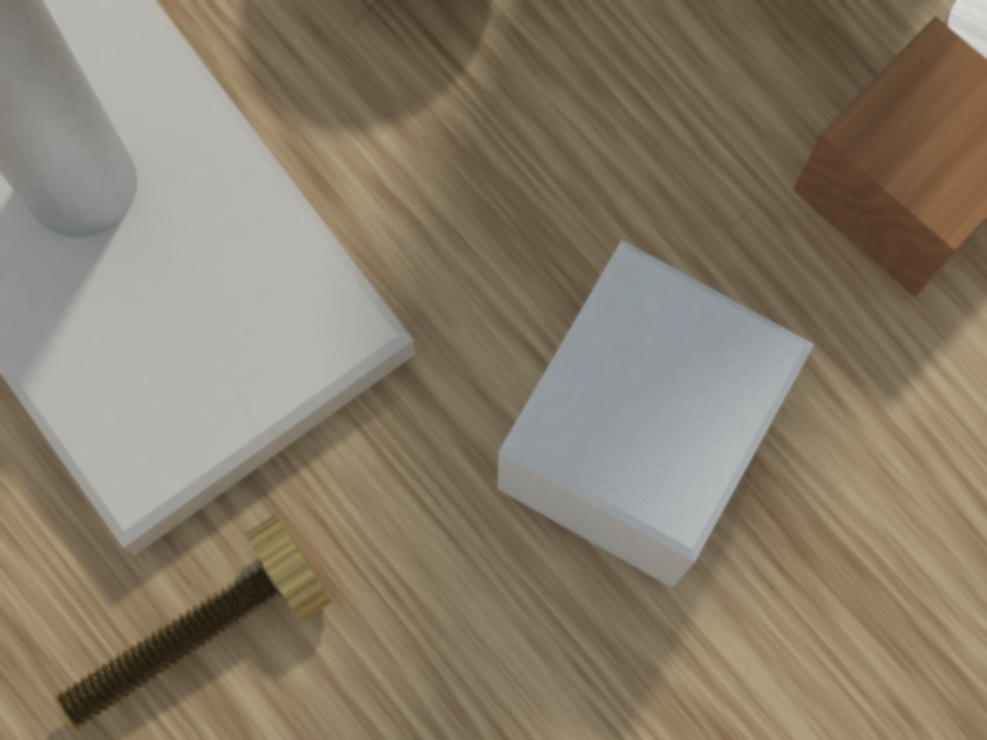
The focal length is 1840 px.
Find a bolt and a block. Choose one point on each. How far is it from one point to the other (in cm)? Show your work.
Bolt: pixel (201, 624), depth: about 33.2 cm
Block: pixel (649, 413), depth: about 31.0 cm
Difference in the image plane: about 8.8 cm
Depth difference = 33.2 - 31.0 = 2.2 cm
Straight-line distance = sqrt(difference in the image plane^2 + depth difference^2) = sqrt(8.8^2 + 2.2^2) = 9.1 cm
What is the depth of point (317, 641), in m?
0.343
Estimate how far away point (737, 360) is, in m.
0.313
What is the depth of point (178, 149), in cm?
34.9
